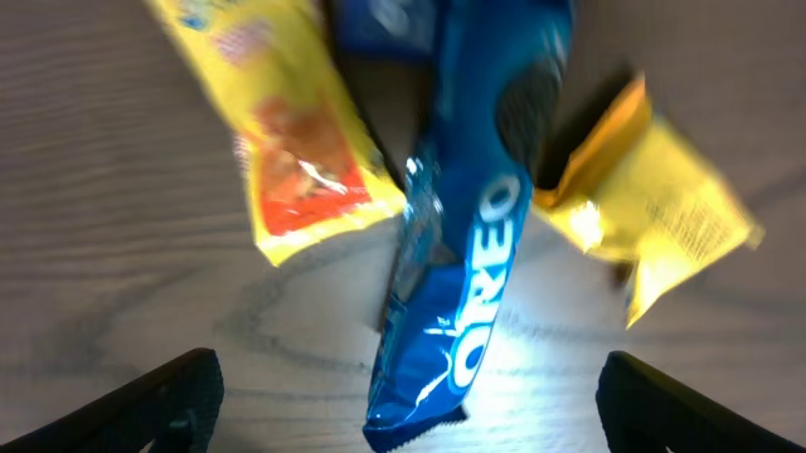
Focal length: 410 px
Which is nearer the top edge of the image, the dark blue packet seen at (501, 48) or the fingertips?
the dark blue packet seen at (501, 48)
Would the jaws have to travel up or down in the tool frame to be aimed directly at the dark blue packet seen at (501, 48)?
up
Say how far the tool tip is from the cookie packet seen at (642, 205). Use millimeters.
111 millimeters
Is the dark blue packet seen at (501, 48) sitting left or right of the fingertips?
right
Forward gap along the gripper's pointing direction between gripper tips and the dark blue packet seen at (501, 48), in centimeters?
7.0 centimeters
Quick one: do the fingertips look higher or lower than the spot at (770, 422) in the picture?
higher
